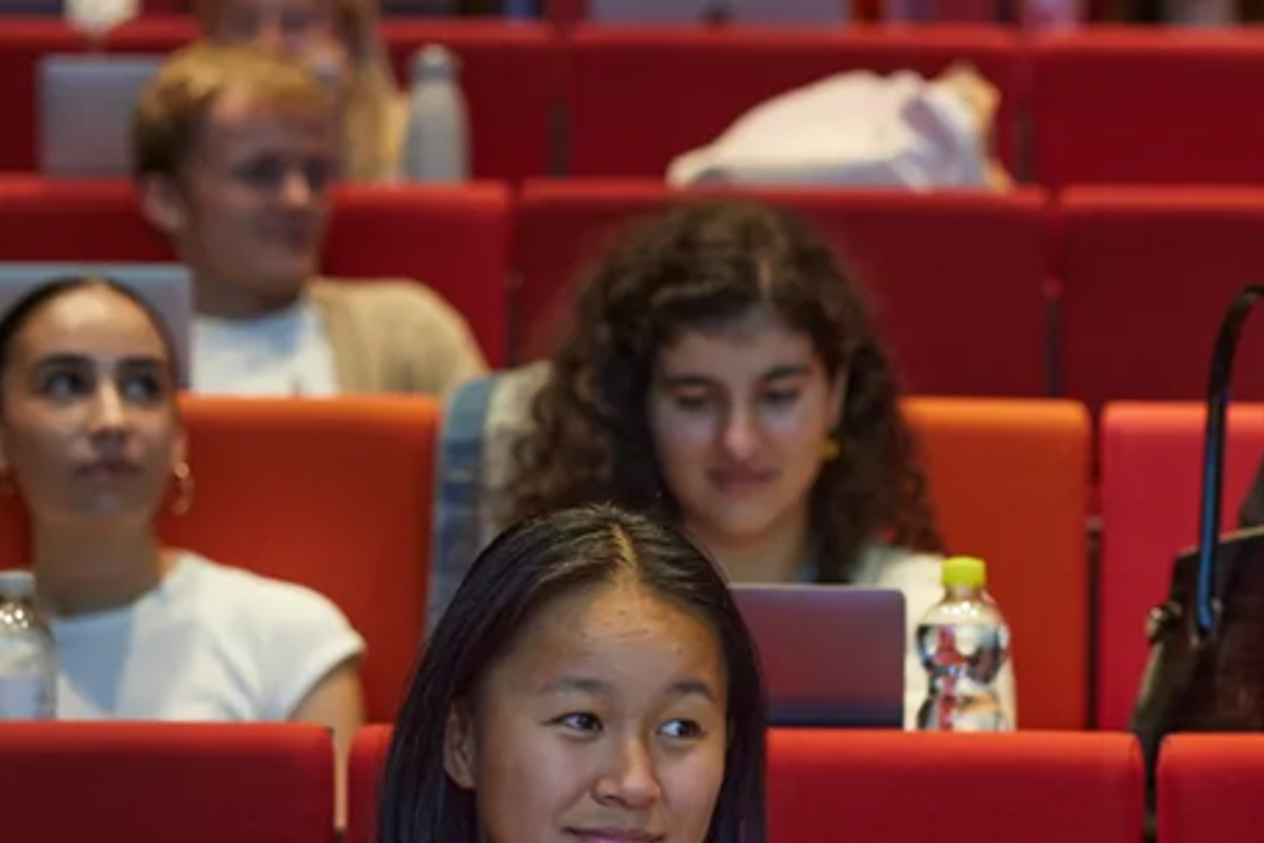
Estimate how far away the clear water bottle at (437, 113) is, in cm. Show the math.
Opposite edges: (438, 44), (437, 181)
True size ≈ 13.5 cm
Apparent size = √((438 − 437)² + (181 − 44)²) = 137 px
Focal length ≈ 8040 px
Distance from the camera = focal length × true size / apparent size = 8040 × 13.5 / 137 = 792.3 cm
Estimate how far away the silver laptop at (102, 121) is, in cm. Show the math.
Opposite edges: (38, 66), (159, 66)
True size ≈ 11.7 cm
Apparent size = 159 − 38 = 121 px
Distance from the camera = focal length × true size / apparent size = 8040 × 11.7 / 121 = 777.4 cm
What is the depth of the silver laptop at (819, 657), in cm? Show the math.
Opposite edges: (734, 601), (905, 601)
True size ≈ 12.8 cm
Apparent size = 905 − 734 = 171 px
Distance from the camera = focal length × true size / apparent size = 8040 × 12.8 / 171 = 601.8 cm
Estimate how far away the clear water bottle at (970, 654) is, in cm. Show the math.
Opposite edges: (963, 555), (963, 731)
True size ≈ 14.2 cm
Apparent size = 731 − 555 = 176 px
Distance from the camera = focal length × true size / apparent size = 8040 × 14.2 / 176 = 648.7 cm
